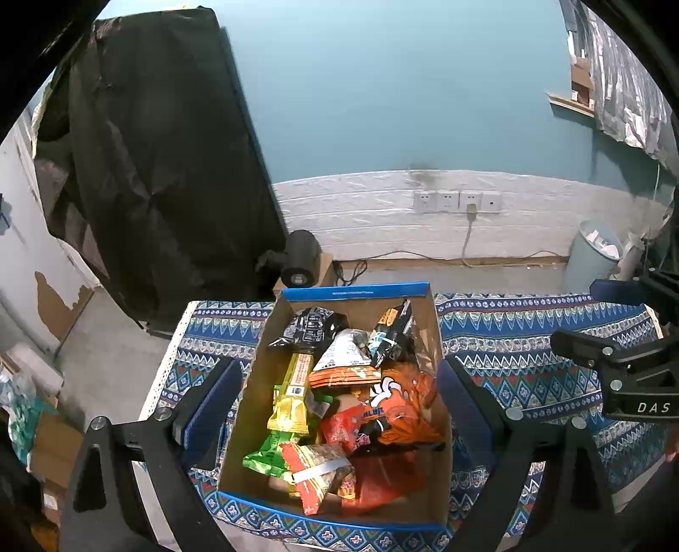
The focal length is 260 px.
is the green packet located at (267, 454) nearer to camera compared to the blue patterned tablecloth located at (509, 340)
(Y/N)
Y
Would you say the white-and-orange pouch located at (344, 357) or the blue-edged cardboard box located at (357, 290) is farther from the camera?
The blue-edged cardboard box.
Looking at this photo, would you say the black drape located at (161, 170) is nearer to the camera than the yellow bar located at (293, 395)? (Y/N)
N
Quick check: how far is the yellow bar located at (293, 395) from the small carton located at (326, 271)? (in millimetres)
Close to 739mm.
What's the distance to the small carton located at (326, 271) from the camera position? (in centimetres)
About 98.4cm.
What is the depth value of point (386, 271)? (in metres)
It's about 1.069m away.
